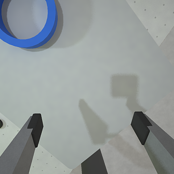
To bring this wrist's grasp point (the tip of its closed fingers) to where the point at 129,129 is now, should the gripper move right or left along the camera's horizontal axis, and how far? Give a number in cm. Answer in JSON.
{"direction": "right", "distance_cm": 36.8}

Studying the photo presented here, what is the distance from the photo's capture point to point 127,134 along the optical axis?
3.499ft

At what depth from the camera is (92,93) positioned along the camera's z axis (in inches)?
8.61

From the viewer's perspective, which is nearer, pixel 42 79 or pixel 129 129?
pixel 42 79

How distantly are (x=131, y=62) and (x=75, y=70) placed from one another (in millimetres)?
99

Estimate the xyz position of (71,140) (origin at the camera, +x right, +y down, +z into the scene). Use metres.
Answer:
(-0.033, 0.109, 0.237)

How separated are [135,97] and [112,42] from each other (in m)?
0.110

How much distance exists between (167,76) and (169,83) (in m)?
0.015

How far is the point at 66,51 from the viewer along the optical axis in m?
0.196

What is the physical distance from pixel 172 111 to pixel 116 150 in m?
0.591

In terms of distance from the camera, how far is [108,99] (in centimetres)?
22.6

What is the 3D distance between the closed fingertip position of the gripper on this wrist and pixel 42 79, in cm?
13.4

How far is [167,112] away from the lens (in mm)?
1061

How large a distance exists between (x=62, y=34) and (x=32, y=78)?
92 millimetres

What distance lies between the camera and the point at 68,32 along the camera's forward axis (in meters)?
0.189

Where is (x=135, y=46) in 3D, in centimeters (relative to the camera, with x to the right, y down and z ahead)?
(8.2, -6.9, 20.9)

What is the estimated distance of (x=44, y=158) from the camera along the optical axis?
0.786 feet

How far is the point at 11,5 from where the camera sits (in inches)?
6.67

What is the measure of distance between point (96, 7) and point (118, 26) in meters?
0.047

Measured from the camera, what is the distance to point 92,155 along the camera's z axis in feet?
1.443

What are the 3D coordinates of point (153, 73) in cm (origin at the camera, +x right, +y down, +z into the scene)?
(11.8, -2.4, 22.5)
